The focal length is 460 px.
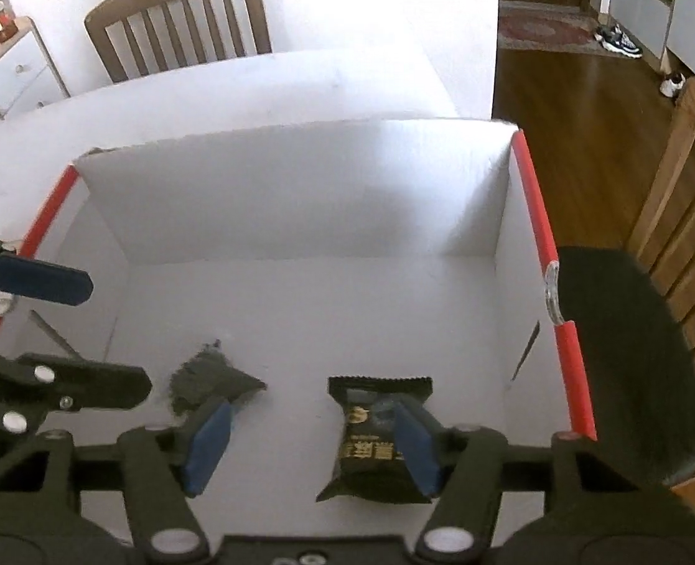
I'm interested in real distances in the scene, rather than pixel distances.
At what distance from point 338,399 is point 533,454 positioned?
0.569ft

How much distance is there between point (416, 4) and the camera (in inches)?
41.25

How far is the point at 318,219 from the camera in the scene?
0.295 meters

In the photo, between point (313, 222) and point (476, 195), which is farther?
point (313, 222)

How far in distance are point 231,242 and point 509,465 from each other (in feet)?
0.876

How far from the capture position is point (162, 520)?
0.189ft

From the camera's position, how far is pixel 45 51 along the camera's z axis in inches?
41.06

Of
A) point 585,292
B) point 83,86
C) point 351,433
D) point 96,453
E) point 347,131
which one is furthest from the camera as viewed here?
point 83,86

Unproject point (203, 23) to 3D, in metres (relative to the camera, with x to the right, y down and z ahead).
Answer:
(-0.365, -0.689, 1.042)

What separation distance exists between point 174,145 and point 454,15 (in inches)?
43.61

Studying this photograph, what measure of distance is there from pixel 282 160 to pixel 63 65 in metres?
1.312

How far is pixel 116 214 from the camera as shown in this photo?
295 mm

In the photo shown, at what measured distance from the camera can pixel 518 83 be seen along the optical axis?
1.837 m

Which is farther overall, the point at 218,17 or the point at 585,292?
the point at 218,17

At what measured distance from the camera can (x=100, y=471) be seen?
0.076 m

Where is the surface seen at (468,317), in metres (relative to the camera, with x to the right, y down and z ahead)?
(0.076, 0.022, 0.284)

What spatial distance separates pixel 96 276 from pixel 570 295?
0.626m

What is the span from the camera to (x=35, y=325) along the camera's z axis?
0.227 metres

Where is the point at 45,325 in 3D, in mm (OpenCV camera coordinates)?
(-182, 25, 236)

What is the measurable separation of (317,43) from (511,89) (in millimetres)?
1055

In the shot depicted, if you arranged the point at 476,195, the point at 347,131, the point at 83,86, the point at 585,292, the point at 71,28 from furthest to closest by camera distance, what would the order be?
the point at 83,86
the point at 71,28
the point at 585,292
the point at 476,195
the point at 347,131

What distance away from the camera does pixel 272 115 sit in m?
0.449

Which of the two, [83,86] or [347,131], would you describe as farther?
[83,86]
